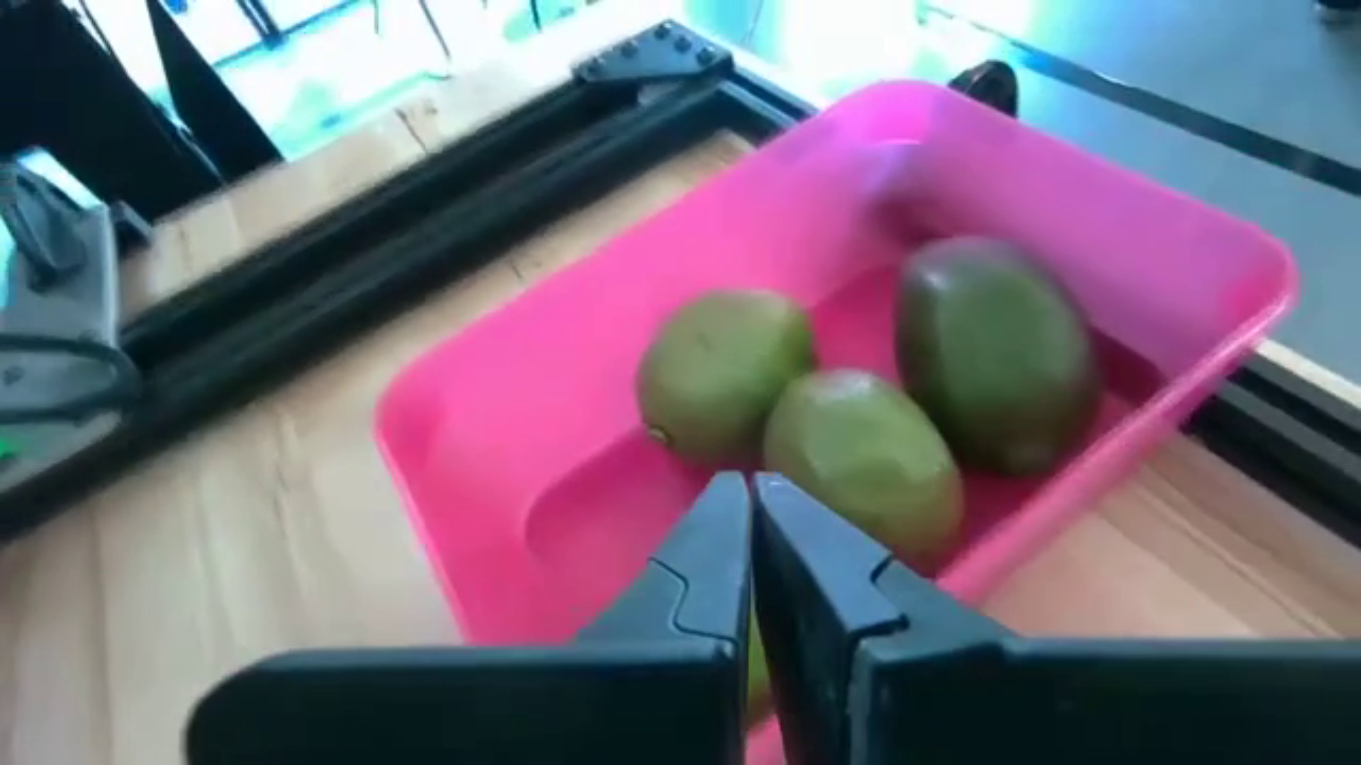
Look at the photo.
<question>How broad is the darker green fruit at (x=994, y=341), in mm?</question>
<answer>44 mm</answer>
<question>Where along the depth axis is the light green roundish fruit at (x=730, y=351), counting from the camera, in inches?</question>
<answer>7.6 in</answer>
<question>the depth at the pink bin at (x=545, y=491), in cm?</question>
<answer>22.0 cm</answer>
